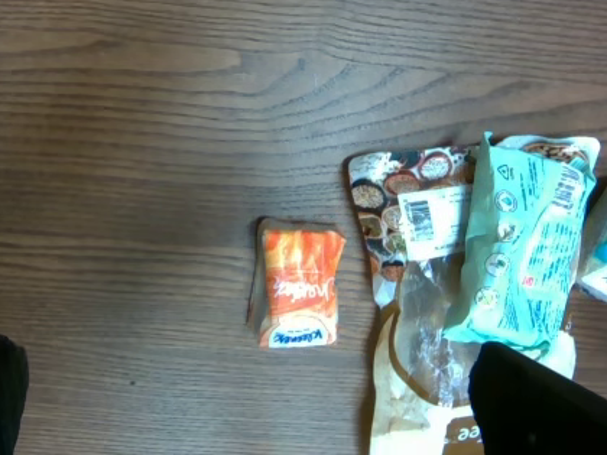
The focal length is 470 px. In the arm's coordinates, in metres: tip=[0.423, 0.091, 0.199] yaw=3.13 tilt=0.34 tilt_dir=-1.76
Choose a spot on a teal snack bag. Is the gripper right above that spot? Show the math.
Teal snack bag: at (534, 174)
Spot straight below the gripper: (221, 210)
Error right in the image ≈ 0.175 m
Error up in the image ≈ 0.028 m
Image right, in the arm's axes = (cos(yaw), sin(yaw)) = (cos(3.13), sin(3.13)) = (-1.000, 0.012)
Image up, in the arm's axes = (-sin(yaw), cos(yaw)) = (-0.012, -1.000)
Move = error right × image right + error up × image up = 0.175 × (-1.000, 0.012) + 0.028 × (-0.012, -1.000) = (-0.175, -0.026) m
New position = tip + move = (0.423, 0.091) + (-0.175, -0.026) = (0.248, 0.065) m
Length of the move = √((-0.175)² + (-0.026)²) = 0.177 m
Lined up (within 0.02 m)? 0.177 ≥ 0.02, so no
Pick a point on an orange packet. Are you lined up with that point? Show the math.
Orange packet: at (292, 318)
Spot straight below the gripper: (221, 210)
Error right in the image ≈ 0.041 m
Error up in the image ≈ -0.060 m
Image right, in the arm's axes = (cos(yaw), sin(yaw)) = (cos(3.13), sin(3.13)) = (-1.000, 0.012)
Image up, in the arm's axes = (-sin(yaw), cos(yaw)) = (-0.012, -1.000)
Move = error right × image right + error up × image up = 0.041 × (-1.000, 0.012) + (-0.060) × (-0.012, -1.000) = (-0.040, 0.060) m
New position = tip + move = (0.423, 0.091) + (-0.040, 0.060) = (0.383, 0.151) m
Length of the move = √((-0.040)² + 0.060²) = 0.072 m
Lined up (within 0.02 m)? 0.072 ≥ 0.02, so no
